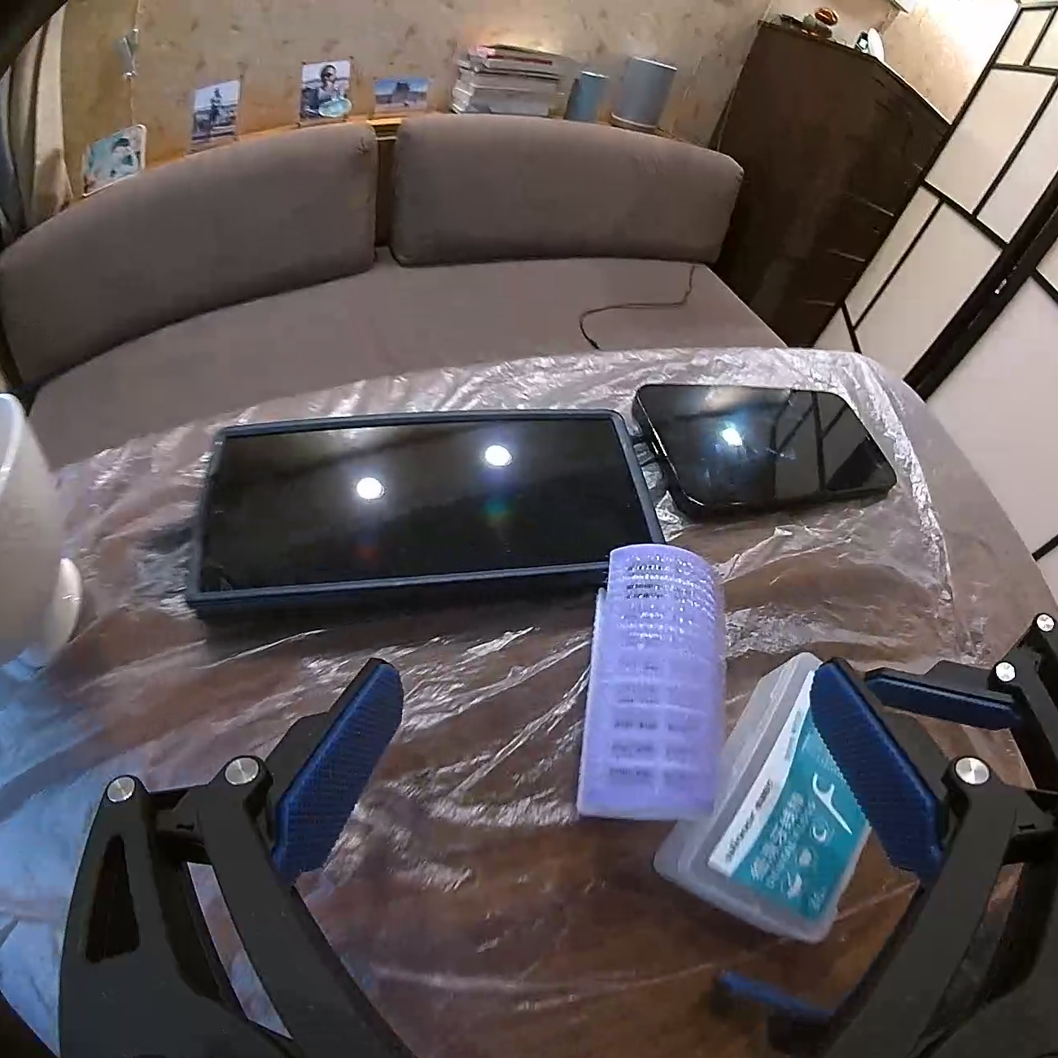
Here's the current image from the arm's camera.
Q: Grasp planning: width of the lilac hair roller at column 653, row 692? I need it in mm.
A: 34mm
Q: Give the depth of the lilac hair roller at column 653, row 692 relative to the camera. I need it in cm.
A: 11.0cm
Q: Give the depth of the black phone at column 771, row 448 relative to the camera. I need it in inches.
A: 8.5in
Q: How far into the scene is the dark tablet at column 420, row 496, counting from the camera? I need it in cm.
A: 14.9cm
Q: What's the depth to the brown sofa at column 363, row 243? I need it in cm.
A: 85.9cm
